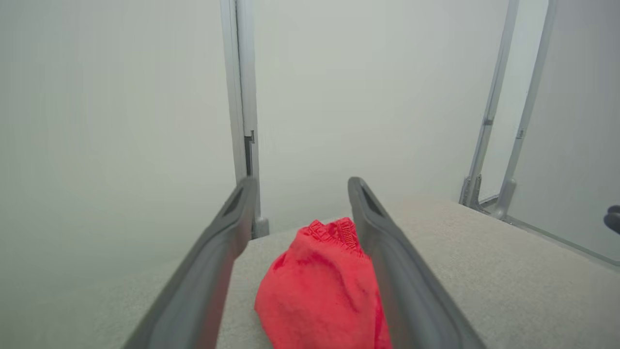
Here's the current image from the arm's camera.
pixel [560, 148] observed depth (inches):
34.6
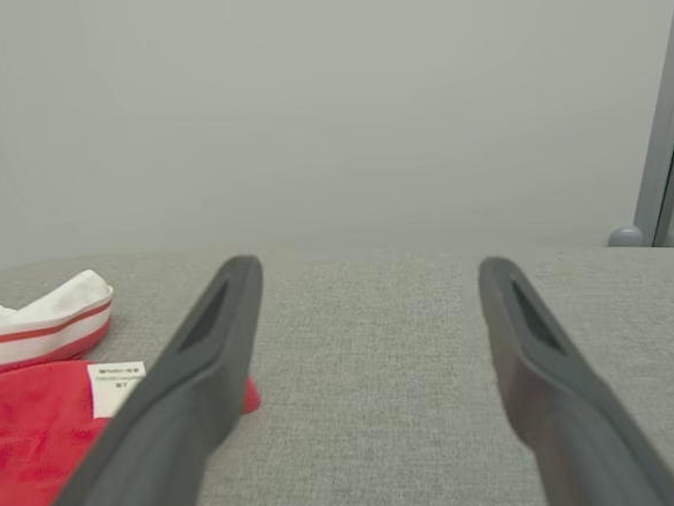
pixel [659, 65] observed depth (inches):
22.7
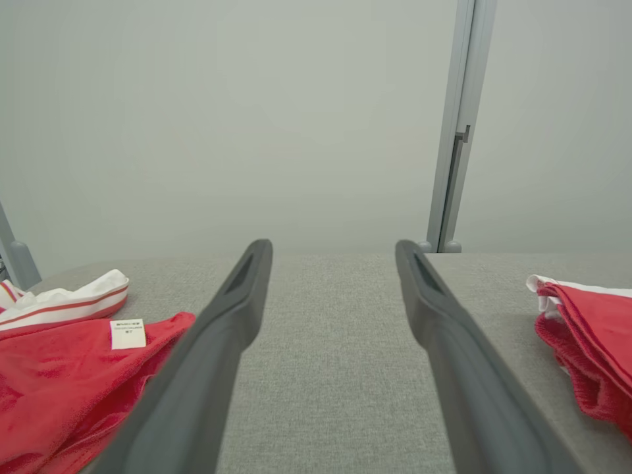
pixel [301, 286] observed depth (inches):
14.7
